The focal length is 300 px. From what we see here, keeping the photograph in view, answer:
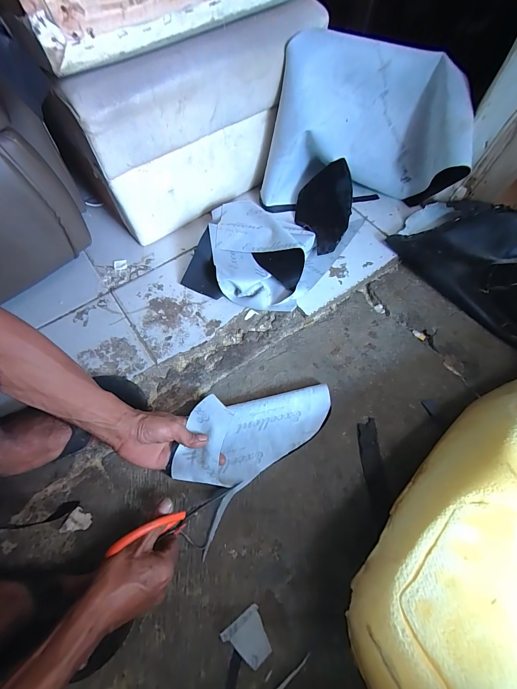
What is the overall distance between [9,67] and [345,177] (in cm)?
58.1

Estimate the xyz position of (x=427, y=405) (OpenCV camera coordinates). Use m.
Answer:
(0.303, 0.110, 0.537)

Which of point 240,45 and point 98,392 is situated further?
point 240,45

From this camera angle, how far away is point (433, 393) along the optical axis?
54.8 cm

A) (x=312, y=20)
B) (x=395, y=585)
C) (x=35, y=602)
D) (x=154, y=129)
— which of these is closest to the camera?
(x=395, y=585)

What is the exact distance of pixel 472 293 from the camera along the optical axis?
2.069 ft

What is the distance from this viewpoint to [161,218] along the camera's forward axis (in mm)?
643

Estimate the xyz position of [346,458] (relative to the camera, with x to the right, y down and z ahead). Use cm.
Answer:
(14.7, 19.2, 50.4)

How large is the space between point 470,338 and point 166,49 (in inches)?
28.82

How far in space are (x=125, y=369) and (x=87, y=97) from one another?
0.423 m

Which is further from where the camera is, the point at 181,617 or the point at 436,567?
the point at 181,617

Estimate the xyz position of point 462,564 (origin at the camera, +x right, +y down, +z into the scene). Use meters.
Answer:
(0.226, 0.244, 0.332)

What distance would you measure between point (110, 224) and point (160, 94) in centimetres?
32.2

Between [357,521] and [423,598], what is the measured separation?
0.458ft

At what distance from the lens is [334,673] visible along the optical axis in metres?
0.381

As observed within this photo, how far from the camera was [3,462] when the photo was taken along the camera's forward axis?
0.415 meters

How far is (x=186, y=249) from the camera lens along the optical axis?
0.687m

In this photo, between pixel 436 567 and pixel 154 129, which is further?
pixel 154 129

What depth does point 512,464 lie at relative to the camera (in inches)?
14.47

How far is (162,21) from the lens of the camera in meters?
0.423

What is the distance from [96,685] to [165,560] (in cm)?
18.6

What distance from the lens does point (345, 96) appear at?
1.941ft

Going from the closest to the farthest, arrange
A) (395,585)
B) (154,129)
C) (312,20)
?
(395,585) → (154,129) → (312,20)
